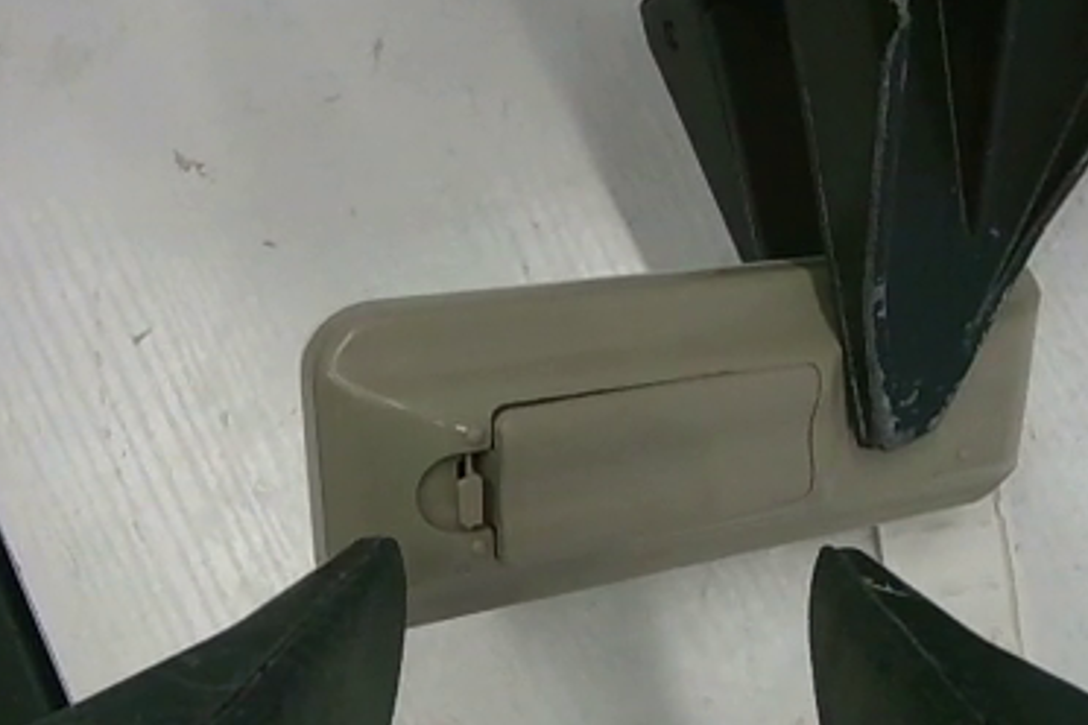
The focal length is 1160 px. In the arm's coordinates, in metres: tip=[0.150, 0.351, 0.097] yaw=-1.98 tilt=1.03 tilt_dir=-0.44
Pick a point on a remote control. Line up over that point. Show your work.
Remote control: pixel (633, 337)
Going straight down, the gripper lands at: (596, 579)
Gap right in the picture ≈ 0.005 m
Gap up in the picture ≈ 0.036 m
Picture right, in the arm's axes = (cos(yaw), sin(yaw)) = (cos(-1.98), sin(-1.98)) = (-0.398, -0.917)
Picture up, in the arm's axes = (-sin(yaw), cos(yaw)) = (0.917, -0.398)
Move = gap right * picture right + gap up * picture up = 0.005 * (-0.398, -0.917) + 0.036 * (0.917, -0.398) = (0.031, -0.019) m
Goal = tip + move = (0.150, 0.351) + (0.031, -0.019) = (0.181, 0.332) m
Distance to move = sqrt(0.031^2 + (-0.019)^2) = 0.036 m
Lined up to begin with (within 0.02 m)? 0.036 >= 0.02, so no
